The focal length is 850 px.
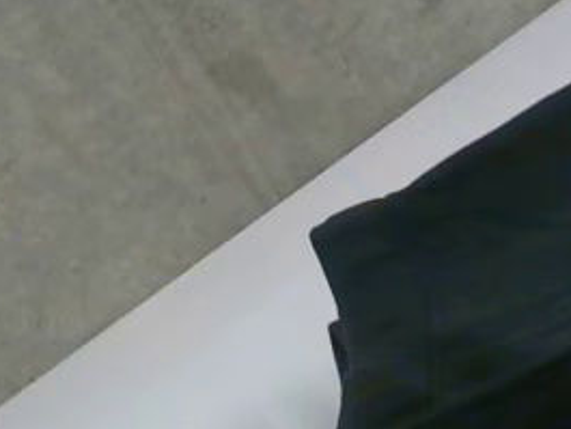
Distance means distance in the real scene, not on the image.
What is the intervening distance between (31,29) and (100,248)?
0.555 feet

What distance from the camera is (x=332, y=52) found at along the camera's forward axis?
0.690m

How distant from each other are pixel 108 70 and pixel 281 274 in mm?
210

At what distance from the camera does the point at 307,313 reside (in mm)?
492

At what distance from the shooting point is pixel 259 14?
0.667 metres

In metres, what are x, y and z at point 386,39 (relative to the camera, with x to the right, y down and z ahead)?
(0.086, -0.147, 0.704)

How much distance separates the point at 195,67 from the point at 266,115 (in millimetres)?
68

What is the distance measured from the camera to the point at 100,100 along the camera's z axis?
0.637 meters

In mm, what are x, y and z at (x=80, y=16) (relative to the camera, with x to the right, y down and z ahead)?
(-150, -146, 625)

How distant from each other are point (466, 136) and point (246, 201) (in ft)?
0.617

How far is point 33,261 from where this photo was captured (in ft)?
2.083

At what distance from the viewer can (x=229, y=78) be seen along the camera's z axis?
0.666m

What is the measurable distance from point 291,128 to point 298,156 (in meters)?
0.023

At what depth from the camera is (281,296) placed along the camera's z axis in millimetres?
533

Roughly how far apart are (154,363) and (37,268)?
0.464 feet

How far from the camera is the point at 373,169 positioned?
2.084 ft

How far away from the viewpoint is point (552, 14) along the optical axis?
2.393 feet

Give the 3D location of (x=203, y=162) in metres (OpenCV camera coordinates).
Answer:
(-0.063, -0.041, 0.666)
